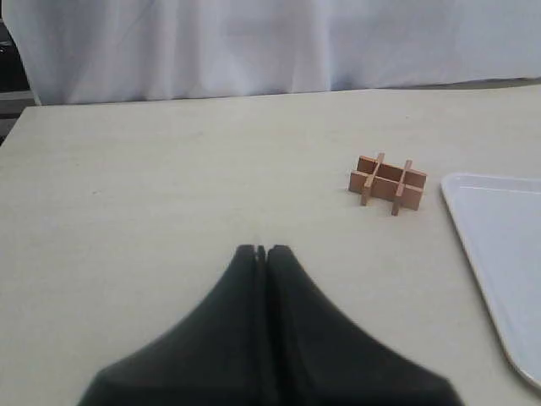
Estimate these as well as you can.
Using depth, how far is the sticks @ [385, 189] from pixel [310, 339] (centimeters)?
39.2
Camera-to-pixel [310, 339] range (centimeters)?
6.9
distance camera the sticks @ [385, 189]
Report lengths in centimeters.
44.3
Am I right that pixel [312, 187] is closer to the camera than pixel [278, 54], or not?
yes
Is pixel [438, 200] less than 20 cm out from the lens?
no
Can you estimate how far pixel [233, 364] is from pixel [291, 335] (centimeters)?
1.4
I want to know how far pixel [119, 250] is from the camera. Report lengths in centimeters.
37.4
What's the range from the camera to pixel [233, 364] (centimeters)?
5.9
